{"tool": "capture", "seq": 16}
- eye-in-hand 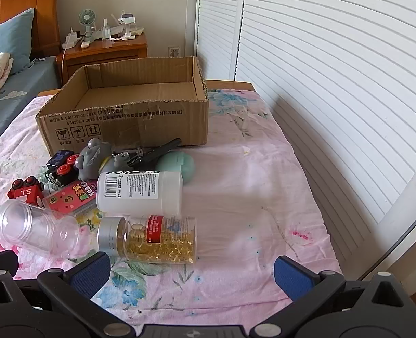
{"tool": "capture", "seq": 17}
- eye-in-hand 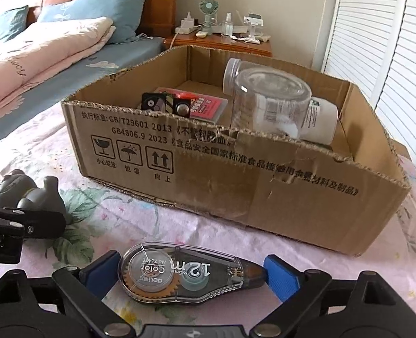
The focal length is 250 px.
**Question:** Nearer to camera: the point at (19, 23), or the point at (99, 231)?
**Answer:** The point at (99, 231).

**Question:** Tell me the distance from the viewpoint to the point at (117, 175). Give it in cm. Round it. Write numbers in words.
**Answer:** Nineteen centimetres.

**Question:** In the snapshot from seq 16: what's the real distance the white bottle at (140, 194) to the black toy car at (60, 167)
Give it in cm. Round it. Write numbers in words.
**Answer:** Fifteen centimetres.

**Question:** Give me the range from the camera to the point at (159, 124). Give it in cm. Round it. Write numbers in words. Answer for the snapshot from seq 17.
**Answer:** Fifteen centimetres.

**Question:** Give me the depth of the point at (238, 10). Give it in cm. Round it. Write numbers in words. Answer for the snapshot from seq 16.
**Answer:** Seventy-eight centimetres.

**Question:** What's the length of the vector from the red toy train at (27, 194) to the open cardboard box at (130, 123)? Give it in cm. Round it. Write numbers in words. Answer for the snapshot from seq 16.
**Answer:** Seventeen centimetres.

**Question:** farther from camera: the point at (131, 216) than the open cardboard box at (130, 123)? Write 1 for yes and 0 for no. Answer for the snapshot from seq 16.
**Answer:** 0

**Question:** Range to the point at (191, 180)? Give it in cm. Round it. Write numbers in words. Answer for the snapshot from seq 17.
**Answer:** Seventeen centimetres.

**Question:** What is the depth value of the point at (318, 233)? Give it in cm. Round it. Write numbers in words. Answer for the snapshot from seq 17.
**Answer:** Sixteen centimetres.

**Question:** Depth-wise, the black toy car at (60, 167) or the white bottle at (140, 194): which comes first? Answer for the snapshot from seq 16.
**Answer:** The white bottle.

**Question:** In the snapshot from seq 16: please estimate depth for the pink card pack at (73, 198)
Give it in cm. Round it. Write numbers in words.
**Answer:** Twenty-eight centimetres.

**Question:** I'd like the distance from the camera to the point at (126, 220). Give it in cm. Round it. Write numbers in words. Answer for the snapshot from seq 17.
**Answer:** Eighteen centimetres.

